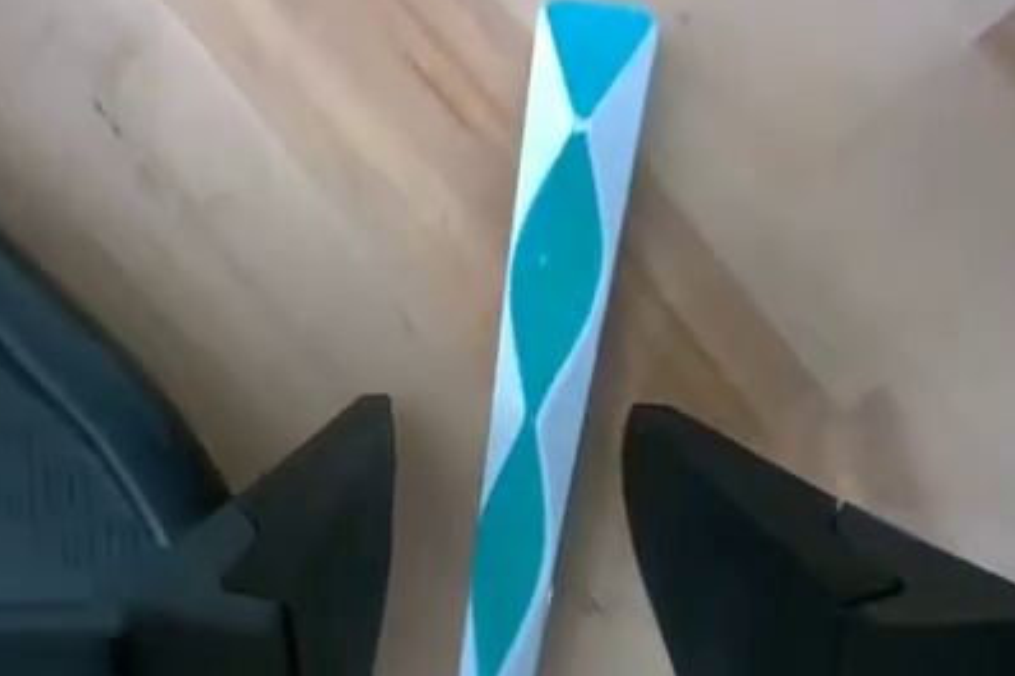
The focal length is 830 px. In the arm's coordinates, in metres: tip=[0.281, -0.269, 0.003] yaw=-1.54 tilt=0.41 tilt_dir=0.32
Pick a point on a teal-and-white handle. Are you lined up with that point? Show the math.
Teal-and-white handle: pixel (562, 256)
Going straight down, the gripper lands at: (512, 431)
Offset right in the image ≈ 0.007 m
Offset up in the image ≈ 0.023 m
Image right, in the arm's axes = (cos(yaw), sin(yaw)) = (cos(-1.54), sin(-1.54)) = (0.031, -1.000)
Image up, in the arm's axes = (-sin(yaw), cos(yaw)) = (1.000, 0.031)
Move = offset right * image right + offset up * image up = 0.007 * (0.031, -1.000) + 0.023 * (1.000, 0.031) = (0.023, -0.006) m
Goal = tip + move = (0.281, -0.269) + (0.023, -0.006) = (0.304, -0.275) m
Length of the move = sqrt(0.023^2 + (-0.006)^2) = 0.024 m
Lined up (within 0.02 m)? 0.024 >= 0.02, so no
